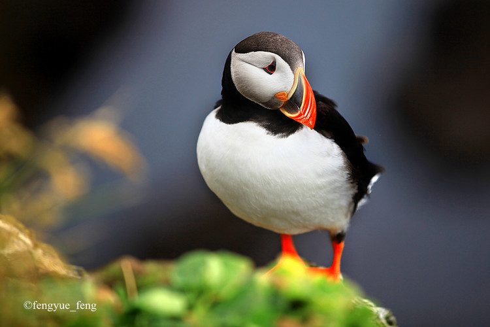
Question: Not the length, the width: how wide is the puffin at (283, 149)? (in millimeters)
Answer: 128 mm

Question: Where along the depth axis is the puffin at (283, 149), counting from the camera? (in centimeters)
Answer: 58.0 cm

